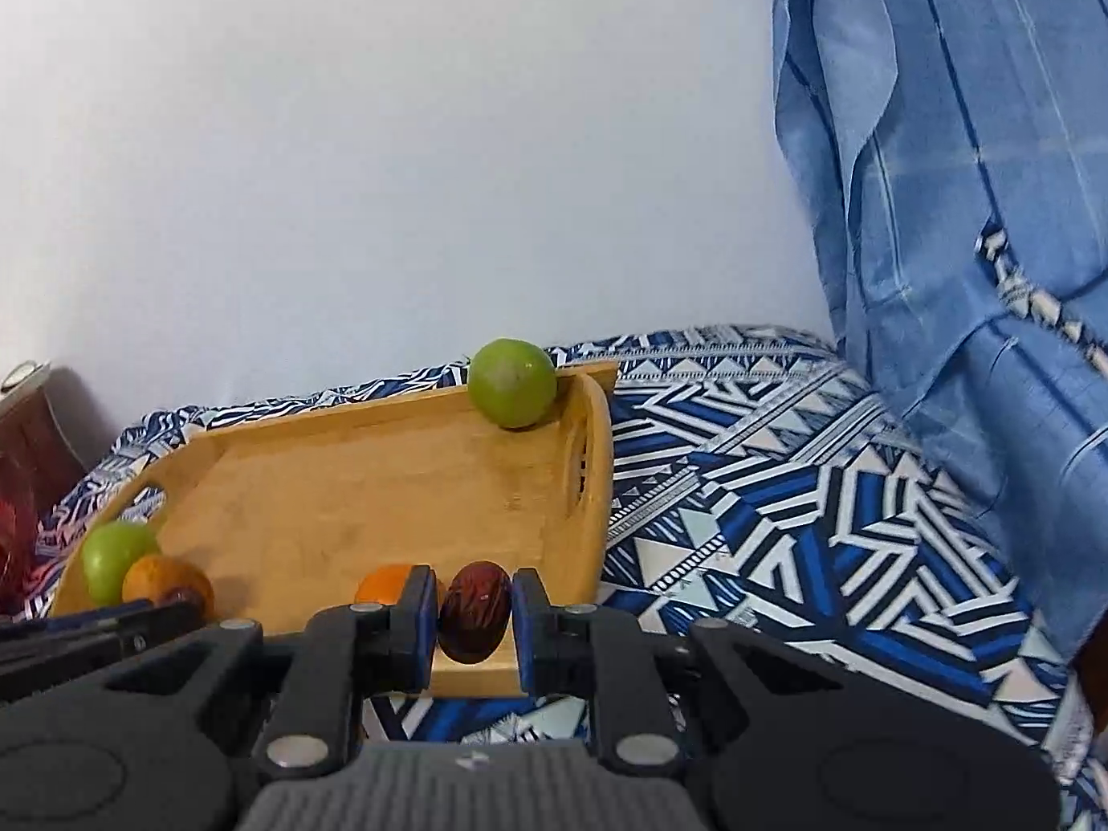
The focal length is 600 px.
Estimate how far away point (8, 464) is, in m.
0.452
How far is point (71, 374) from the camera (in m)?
0.714
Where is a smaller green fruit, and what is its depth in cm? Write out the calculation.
Location: (511, 373)
Edge pixels: (480, 349), (545, 414)
Span in pixels = √((545 - 480)² + (414 - 349)²) = 92 px
True span ≈ 5.9 cm
Distance from the camera = focal length × true span / span in pixels = 600 × 5.9 / 92 = 38.5 cm
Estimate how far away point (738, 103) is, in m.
0.450
